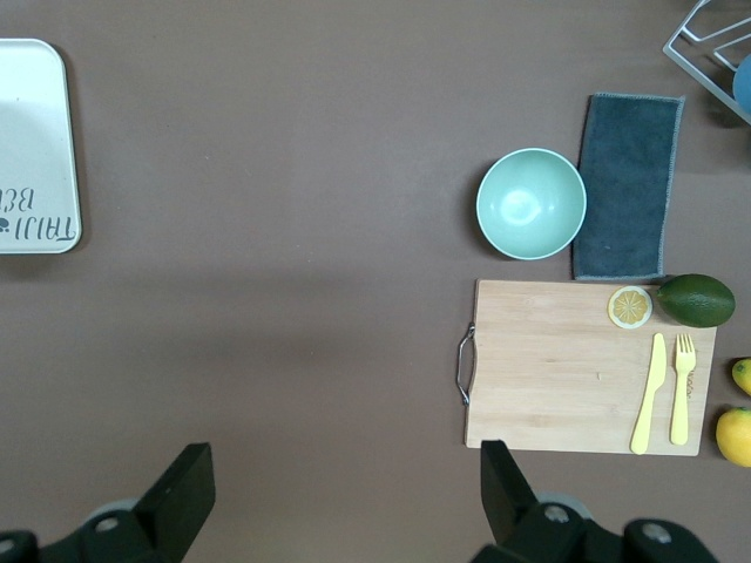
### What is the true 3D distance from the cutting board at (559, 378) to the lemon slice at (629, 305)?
13 cm

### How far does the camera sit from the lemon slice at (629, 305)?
60 cm

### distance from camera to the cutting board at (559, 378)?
61 cm

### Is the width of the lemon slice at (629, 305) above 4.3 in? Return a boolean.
False

